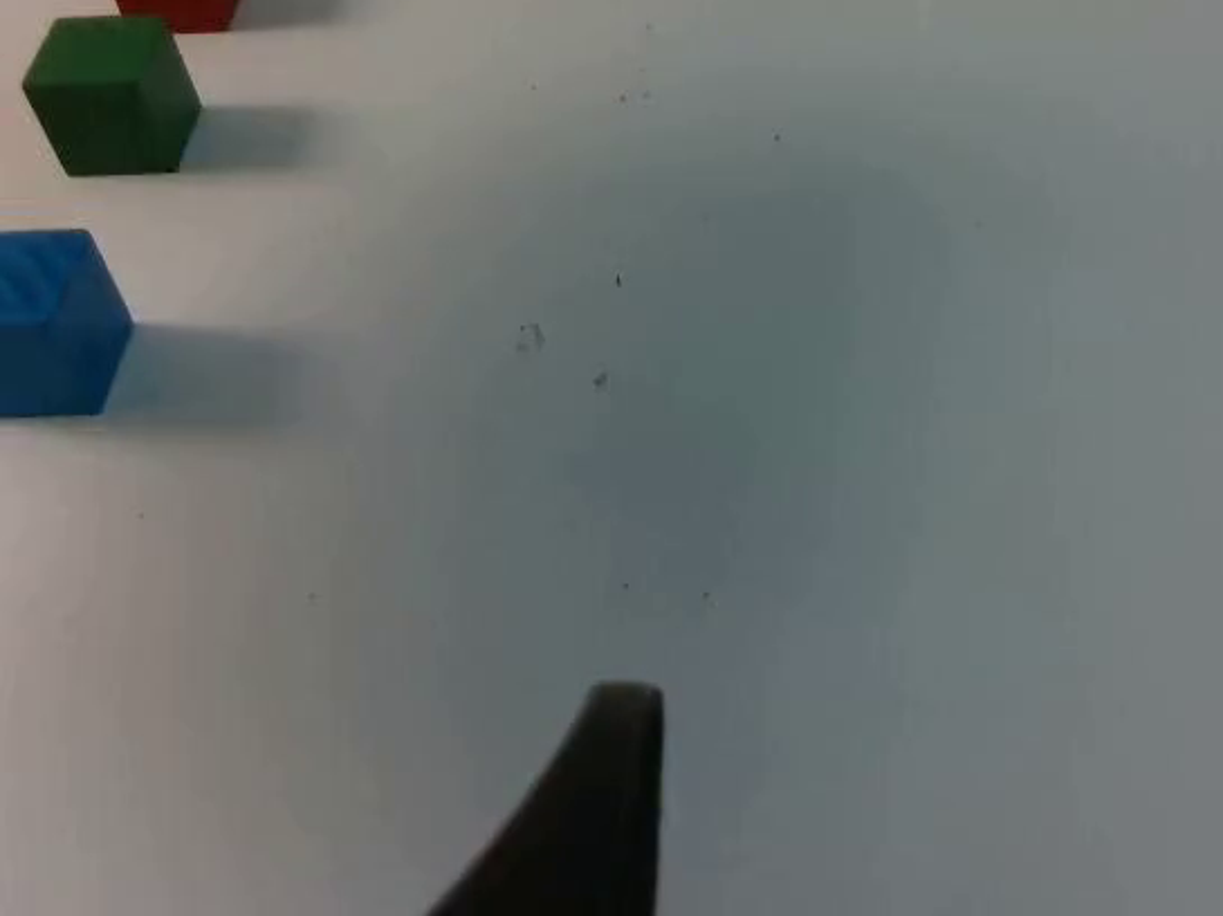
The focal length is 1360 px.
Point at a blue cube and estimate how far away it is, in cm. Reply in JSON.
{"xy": [61, 308], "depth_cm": 49.2}
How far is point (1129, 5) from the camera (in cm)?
67.9
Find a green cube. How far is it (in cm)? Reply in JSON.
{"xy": [113, 97], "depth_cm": 58.0}
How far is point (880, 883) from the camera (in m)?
0.39
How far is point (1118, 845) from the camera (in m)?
0.40
